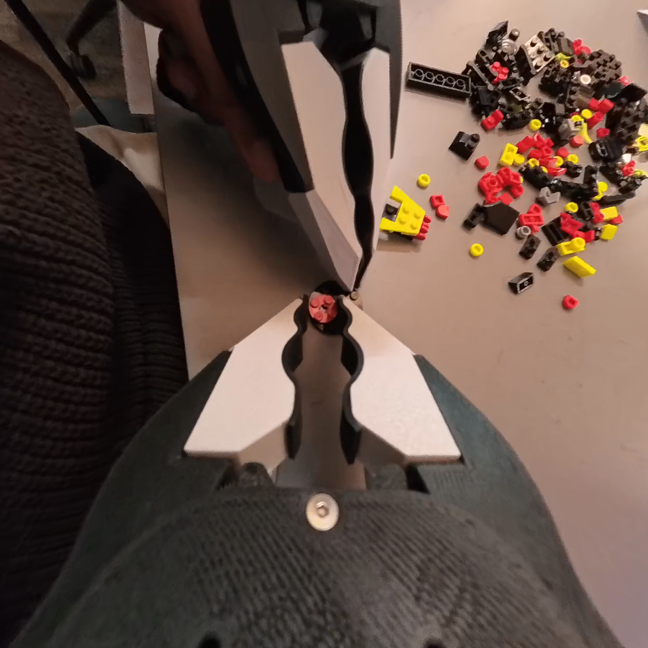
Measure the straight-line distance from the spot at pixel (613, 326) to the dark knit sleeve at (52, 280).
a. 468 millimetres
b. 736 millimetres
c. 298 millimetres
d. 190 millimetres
c.
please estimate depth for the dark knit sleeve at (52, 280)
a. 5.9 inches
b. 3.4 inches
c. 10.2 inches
b.
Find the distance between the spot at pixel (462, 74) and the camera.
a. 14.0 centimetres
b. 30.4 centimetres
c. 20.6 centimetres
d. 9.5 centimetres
c.
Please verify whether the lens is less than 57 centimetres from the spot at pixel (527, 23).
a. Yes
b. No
a.
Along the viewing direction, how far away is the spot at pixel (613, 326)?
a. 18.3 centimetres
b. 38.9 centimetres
a.
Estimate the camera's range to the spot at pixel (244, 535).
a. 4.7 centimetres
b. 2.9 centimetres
a.
